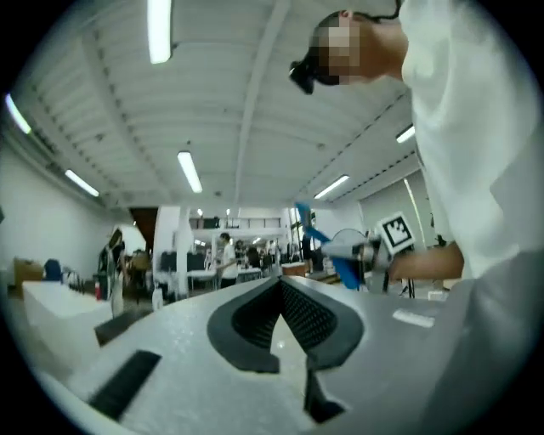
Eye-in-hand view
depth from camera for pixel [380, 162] ~8.5 ft
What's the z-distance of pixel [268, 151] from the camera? ~7.2 ft
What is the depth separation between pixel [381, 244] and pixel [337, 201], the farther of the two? ~15.4 ft
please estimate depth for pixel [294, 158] ~8.0 ft
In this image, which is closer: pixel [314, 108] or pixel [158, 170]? pixel [314, 108]
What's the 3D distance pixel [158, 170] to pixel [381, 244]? ~11.5 ft
